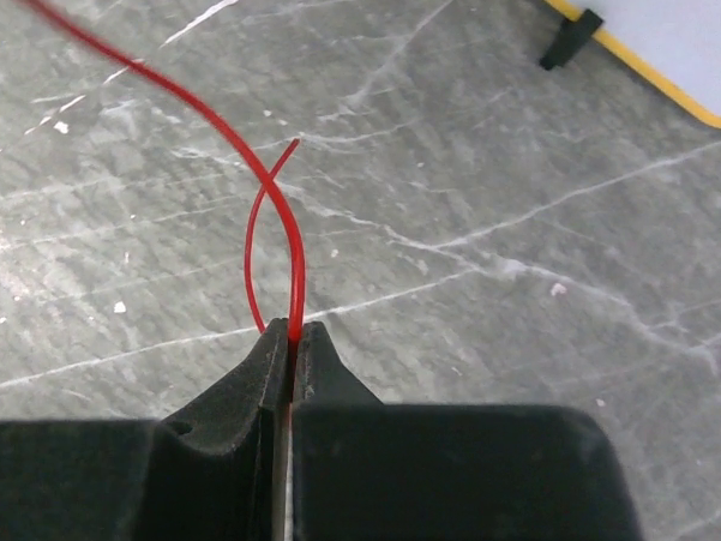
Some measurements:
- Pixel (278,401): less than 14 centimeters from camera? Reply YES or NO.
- YES
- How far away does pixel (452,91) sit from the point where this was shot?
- roughly 32.6 centimeters
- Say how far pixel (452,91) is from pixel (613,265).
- roughly 14.9 centimeters
